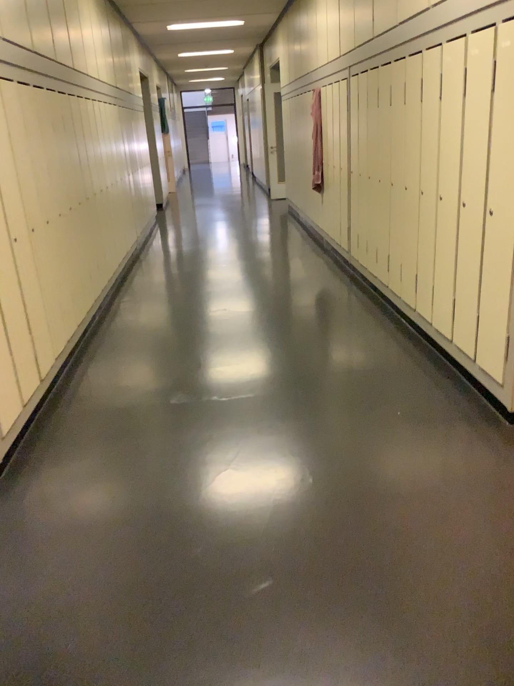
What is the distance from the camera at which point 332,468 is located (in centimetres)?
252

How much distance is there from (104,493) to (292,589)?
3.21 feet

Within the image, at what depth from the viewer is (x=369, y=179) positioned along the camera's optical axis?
4566 millimetres

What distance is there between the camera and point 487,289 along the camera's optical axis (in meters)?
2.77

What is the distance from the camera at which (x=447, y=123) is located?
3029 mm

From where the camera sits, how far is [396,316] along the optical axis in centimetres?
427

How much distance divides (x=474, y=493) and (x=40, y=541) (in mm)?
1704

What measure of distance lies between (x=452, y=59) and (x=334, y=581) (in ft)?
8.34

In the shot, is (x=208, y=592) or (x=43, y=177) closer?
(x=208, y=592)

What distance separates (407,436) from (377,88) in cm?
271

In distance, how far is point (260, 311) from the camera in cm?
462

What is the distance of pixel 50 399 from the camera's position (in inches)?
132

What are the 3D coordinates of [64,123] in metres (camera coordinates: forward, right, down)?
(4.22, -1.41, -1.56)

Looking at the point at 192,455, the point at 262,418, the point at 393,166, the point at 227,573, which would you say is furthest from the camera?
the point at 393,166

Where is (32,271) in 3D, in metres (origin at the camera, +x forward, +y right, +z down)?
(3.14, -1.23, -0.35)

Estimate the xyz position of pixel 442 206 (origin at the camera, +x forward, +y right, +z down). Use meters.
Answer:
(3.21, 1.04, -0.72)

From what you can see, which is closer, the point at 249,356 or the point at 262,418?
the point at 262,418

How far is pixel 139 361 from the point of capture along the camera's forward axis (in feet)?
12.6

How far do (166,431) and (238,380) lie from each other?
66cm

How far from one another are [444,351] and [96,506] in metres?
2.24

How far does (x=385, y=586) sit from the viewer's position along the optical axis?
1.87m

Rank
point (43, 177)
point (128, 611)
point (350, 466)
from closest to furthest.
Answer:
point (128, 611)
point (350, 466)
point (43, 177)

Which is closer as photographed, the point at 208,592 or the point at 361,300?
the point at 208,592
